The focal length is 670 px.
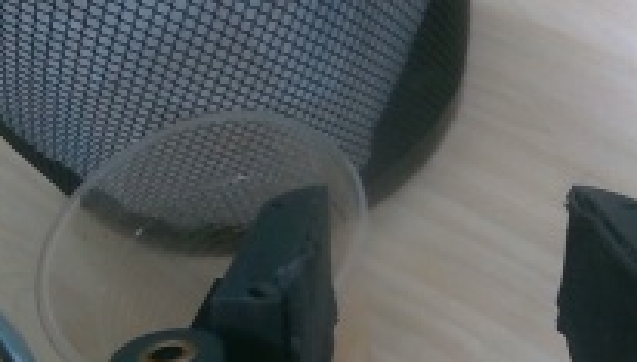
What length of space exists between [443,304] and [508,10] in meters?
0.15

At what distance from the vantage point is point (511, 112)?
26.8cm

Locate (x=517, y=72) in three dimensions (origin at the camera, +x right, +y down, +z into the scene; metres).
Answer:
(0.085, -0.046, 0.279)

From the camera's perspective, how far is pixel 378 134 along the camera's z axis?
0.23m

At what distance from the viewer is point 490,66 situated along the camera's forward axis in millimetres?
284

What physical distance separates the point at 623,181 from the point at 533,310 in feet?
0.20

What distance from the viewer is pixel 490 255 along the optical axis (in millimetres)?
236

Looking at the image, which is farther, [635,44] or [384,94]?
[635,44]

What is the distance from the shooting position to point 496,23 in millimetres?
298

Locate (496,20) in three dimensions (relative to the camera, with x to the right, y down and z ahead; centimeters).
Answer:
(8.1, -7.3, 29.9)

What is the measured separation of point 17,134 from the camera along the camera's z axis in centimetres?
22.8

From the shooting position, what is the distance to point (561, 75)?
0.27m

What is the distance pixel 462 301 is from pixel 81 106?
13.5 centimetres

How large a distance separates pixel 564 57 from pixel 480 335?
0.13 m

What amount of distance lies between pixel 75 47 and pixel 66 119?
0.04 metres

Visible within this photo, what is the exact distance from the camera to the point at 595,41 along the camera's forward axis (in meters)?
0.28

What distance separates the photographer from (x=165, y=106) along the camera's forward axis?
18.8 cm

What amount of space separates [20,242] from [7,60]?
14.1cm

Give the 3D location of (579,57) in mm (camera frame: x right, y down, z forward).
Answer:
(111, -53, 276)
